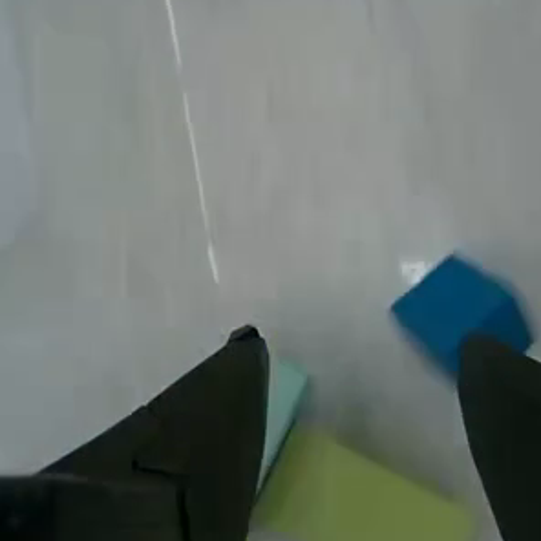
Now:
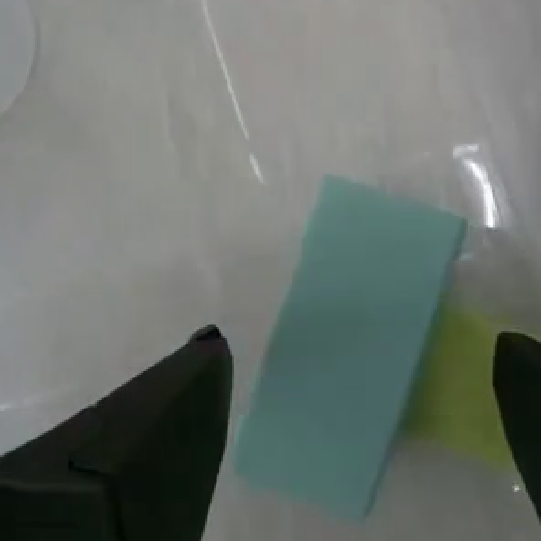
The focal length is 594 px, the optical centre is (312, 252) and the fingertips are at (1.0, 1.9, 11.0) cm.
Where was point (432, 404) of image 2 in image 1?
[280, 498]
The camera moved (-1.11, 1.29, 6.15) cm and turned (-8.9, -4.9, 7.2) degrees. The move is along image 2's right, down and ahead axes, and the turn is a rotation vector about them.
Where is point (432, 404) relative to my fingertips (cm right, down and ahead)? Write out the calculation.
Match in image 1: (280, 498)
Lens distortion: small
Without the rotation = (280, 498) rotated by (8.9, 4.9, -7.2) degrees = (355, 395)
Disparity in x = 355 - 432 = -77 px
Pixels from centre = 355 - 312 = 43 px
Depth = (focal length * move right - pixels from centre * move ahead) / disparity = (594 * (-1.11) - 43 * 6.15) / (-77) = (-659.34 - 264.45) / (-77) = -923.79 / (-77) = 12.0 cm
Right of the camera = (x - centre x) * depth / focal length = (432 - 312) * 12.0 / 594 = 2.4 cm
Down from the camera = (y - centre y) * depth / focal length = (404 - 252) * 12.0 / 594 = 3.1 cm
Offset = (right, down, depth) - fingertips = (2.4, 3.1, 12.0) - (1.0, 1.9, 11.0) = (1.4, 1.2, 1.0) cm
Between the fingers? maybe
